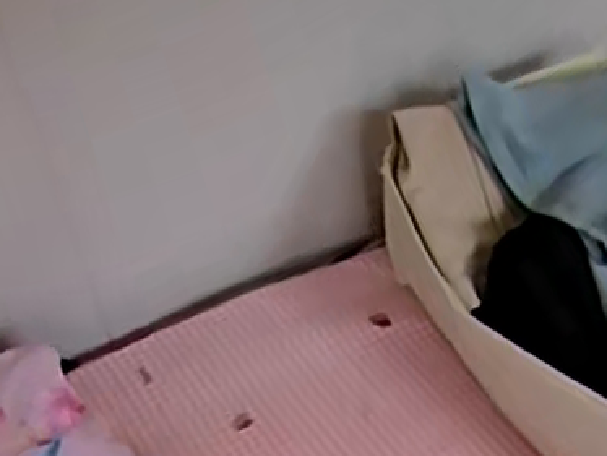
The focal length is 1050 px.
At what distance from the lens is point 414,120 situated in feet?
3.035

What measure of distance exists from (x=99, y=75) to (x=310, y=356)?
0.534 metres

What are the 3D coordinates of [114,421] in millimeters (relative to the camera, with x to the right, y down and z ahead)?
(-157, 161, 888)

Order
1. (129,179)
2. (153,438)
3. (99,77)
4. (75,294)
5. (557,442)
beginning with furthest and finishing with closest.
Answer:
(75,294)
(153,438)
(557,442)
(129,179)
(99,77)

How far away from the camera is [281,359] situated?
3.027 ft

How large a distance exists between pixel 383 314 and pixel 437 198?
0.123 metres

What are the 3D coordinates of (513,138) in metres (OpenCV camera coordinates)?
(0.187, -0.080, 0.930)

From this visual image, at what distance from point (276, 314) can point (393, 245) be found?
14.3cm

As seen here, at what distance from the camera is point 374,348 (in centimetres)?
93.1

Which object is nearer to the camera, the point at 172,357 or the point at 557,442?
the point at 557,442

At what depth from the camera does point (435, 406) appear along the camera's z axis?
0.884 meters

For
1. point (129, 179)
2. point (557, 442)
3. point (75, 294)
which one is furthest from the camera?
point (75, 294)

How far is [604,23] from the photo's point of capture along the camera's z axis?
1.078 meters

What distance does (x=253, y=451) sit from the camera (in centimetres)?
87.8

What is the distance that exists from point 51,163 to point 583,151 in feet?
1.830

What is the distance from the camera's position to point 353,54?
2.960 feet

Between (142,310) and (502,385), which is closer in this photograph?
(502,385)

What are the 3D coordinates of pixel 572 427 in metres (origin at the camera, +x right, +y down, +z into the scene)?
(0.197, 0.147, 0.757)

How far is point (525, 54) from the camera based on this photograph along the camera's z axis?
1.045 meters

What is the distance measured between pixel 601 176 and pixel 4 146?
563 millimetres

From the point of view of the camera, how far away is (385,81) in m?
0.966

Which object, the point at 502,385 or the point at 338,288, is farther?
the point at 338,288

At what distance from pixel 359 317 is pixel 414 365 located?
0.080 metres
